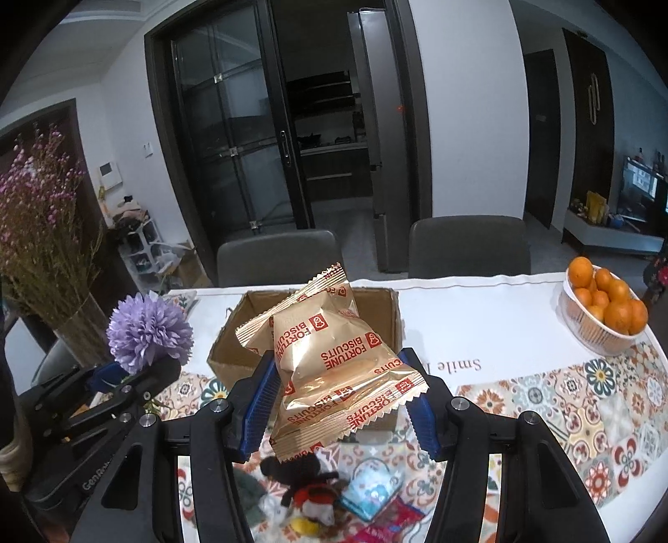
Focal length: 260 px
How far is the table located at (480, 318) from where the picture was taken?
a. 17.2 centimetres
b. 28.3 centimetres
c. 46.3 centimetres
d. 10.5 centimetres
c. 46.3 centimetres

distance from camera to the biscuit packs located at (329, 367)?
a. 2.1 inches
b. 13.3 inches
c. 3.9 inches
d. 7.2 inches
c. 3.9 inches

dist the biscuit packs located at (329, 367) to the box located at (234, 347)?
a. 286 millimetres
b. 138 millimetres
a. 286 millimetres

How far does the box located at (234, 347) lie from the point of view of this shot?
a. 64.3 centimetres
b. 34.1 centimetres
b. 34.1 centimetres

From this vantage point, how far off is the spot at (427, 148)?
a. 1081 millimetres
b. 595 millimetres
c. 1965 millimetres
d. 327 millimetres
a. 1081 millimetres

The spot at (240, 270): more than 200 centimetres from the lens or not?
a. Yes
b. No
b. No

